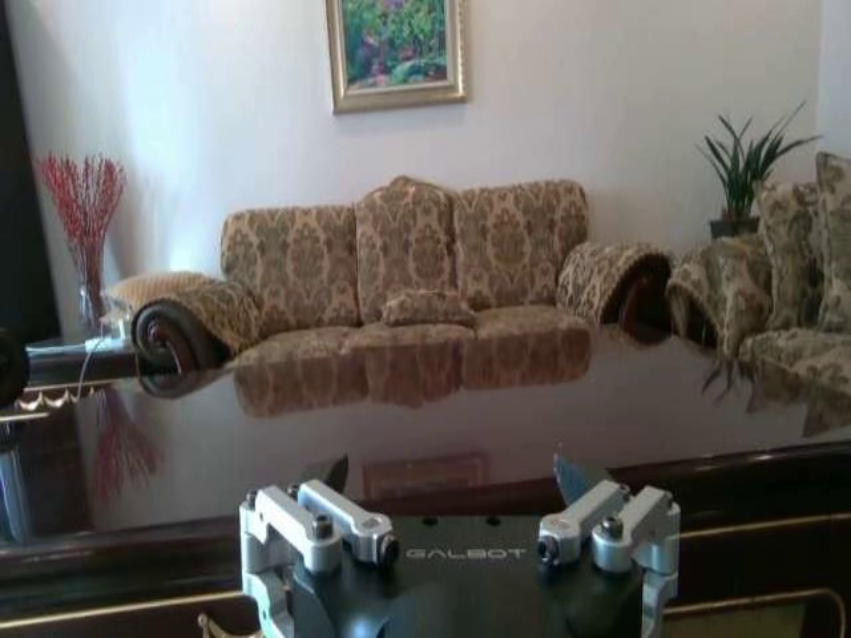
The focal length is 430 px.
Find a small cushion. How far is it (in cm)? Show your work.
Location: (412, 306)
Edge pixels: (385, 307), (470, 308)
Apparent size = sqrt((470 - 385)^2 + (308 - 307)^2) = 85 px
Real size: about 38.7 cm
Depth = focal length * real size / apparent size = 430 * 38.7 / 85 = 195.8 cm
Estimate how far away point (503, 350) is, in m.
1.304
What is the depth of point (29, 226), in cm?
248.8
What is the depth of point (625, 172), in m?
2.715
